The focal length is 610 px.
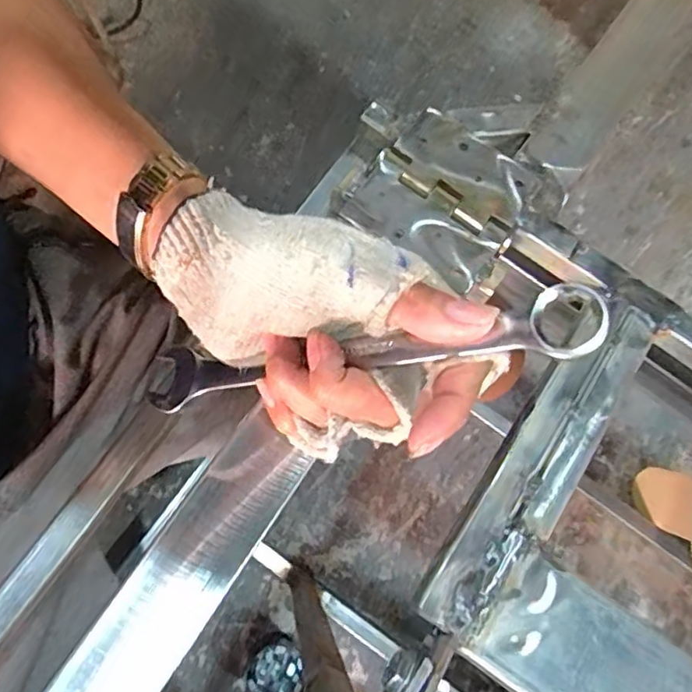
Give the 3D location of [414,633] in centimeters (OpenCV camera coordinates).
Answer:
(7.4, 31.2, 65.9)

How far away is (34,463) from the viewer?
1.279 ft

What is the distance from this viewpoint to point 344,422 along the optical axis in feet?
0.81

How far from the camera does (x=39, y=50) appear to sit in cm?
31.1

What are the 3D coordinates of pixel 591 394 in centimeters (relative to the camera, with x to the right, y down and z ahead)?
(12.9, 2.6, 32.2)

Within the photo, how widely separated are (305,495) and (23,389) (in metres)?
0.36

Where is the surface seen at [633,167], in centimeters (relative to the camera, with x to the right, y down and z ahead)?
(37.9, -23.4, 80.8)

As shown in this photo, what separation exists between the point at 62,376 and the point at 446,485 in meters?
0.46

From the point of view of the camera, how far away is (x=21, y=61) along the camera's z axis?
0.31m

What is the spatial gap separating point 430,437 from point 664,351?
20.5cm

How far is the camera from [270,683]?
2.049 ft

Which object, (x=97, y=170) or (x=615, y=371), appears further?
(x=615, y=371)

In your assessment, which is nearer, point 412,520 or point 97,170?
point 97,170

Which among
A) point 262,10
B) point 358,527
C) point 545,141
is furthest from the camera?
point 262,10

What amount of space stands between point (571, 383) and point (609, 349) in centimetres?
2.9

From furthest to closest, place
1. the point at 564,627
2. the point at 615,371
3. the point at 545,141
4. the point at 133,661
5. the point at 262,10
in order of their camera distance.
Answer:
the point at 262,10, the point at 545,141, the point at 615,371, the point at 564,627, the point at 133,661

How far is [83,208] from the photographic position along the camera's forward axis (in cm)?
30.8

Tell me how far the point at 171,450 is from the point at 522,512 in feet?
0.86

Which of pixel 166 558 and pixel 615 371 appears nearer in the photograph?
pixel 166 558

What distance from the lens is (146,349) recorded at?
1.324 feet

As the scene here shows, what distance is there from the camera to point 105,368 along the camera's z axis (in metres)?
0.40

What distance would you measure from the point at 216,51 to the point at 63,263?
0.54 m

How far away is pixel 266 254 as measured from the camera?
0.23 meters
